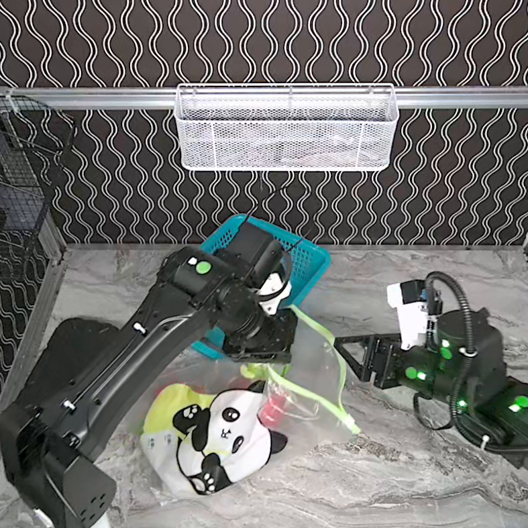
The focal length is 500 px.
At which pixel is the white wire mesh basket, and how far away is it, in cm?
(237, 127), 104.2 cm
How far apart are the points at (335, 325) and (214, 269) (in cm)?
59.9
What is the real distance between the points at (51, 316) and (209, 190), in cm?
45.3
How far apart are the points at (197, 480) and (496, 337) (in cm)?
49.5
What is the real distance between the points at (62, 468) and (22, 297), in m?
0.820
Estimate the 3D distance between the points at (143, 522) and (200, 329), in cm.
48.6
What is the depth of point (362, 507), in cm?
85.1
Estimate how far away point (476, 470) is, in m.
0.890
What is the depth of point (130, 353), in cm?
48.0
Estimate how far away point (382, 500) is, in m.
0.860
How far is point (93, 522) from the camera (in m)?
0.500
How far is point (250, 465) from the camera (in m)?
0.772
